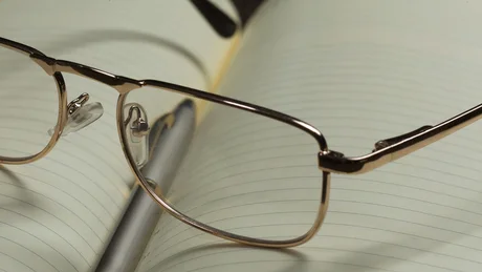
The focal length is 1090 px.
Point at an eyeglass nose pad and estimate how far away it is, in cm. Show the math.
Pixel: (136, 132)
Endpoints: (133, 102), (140, 168)
Span in the image = √((140 - 133)² + (168 - 102)²) = 66 px
Physical span ≈ 1.8 cm
Depth = focal length · physical span / span in the image = 1090 · 1.8 / 66 = 29.7 cm
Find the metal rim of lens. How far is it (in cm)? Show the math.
Pixel: (202, 225)
Endpoints: (121, 139), (318, 229)
Span in the image = √((318 - 121)² + (229 - 139)²) = 217 px
Physical span ≈ 5.3 cm
Depth = focal length · physical span / span in the image = 1090 · 5.3 / 217 = 26.6 cm
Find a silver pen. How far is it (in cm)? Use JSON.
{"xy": [136, 217], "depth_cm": 29.0}
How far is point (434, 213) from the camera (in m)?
0.270
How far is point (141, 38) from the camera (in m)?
0.353
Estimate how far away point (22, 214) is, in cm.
27.9
